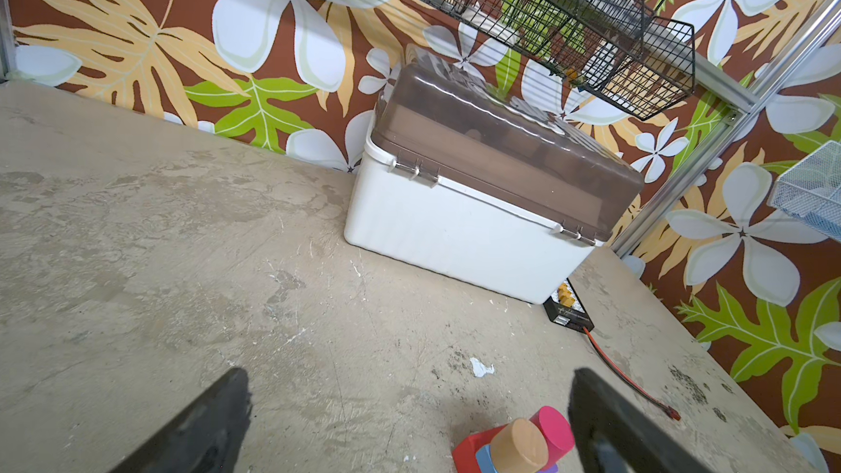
(1) Assume the brown lid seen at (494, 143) stays where it is. Does the gripper need to move right to align with it? True or false?
Solution: True
(2) To reach where the brown lid sits, must the tan cylinder seen at (519, 444) move closer to the camera or farther from the camera?
Solution: Farther
(3) Does the gripper lie to the left of the tan cylinder seen at (519, 444)? True or false?
Solution: True
(4) Can you confirm whether the gripper is to the right of the pink cylinder seen at (548, 418)? True or false?
Solution: False
(5) To reach the brown lid, which vertical direction in the picture must the pink cylinder seen at (548, 418) travel?
Solution: Up
(6) To widen the gap from the tan cylinder seen at (519, 444), which vertical direction should the gripper move in the picture?
Solution: Up
